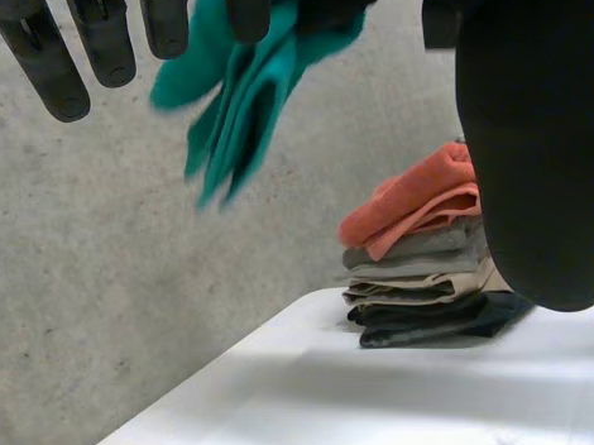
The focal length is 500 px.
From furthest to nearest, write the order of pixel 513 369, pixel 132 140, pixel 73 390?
1. pixel 132 140
2. pixel 73 390
3. pixel 513 369

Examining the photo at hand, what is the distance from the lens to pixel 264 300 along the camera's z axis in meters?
0.935

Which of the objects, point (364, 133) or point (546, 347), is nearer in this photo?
point (546, 347)

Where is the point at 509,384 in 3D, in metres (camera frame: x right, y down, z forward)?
(0.205, 0.157, 0.489)

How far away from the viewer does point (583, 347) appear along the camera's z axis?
1.686 ft

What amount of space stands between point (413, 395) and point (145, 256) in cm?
44.3

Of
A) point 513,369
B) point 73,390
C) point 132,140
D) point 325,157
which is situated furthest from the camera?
point 325,157

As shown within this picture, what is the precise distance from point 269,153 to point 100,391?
21.78 inches

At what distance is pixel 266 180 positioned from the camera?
38.97 inches

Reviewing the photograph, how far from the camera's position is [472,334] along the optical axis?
60.9cm

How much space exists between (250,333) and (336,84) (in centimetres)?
66.6

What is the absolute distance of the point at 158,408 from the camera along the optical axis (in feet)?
2.276

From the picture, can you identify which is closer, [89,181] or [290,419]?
[290,419]

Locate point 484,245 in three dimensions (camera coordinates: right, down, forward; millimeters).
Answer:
(227, 29, 619)

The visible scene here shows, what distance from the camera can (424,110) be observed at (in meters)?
1.593

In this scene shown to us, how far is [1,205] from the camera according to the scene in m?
0.604

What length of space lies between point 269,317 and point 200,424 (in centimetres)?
34.7

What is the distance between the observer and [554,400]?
447mm

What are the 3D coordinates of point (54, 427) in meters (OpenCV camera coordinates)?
(-0.311, 0.264, 0.610)

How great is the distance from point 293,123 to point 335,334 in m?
0.514

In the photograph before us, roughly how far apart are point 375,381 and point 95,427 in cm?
38.4

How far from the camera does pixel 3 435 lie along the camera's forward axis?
1.849ft

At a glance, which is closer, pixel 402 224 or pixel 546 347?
pixel 546 347
